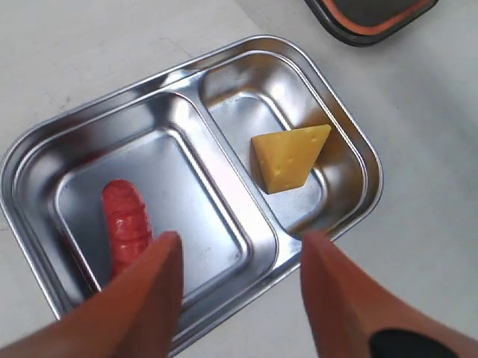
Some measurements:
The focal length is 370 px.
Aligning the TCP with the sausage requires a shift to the left.
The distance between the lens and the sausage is 9 inches.
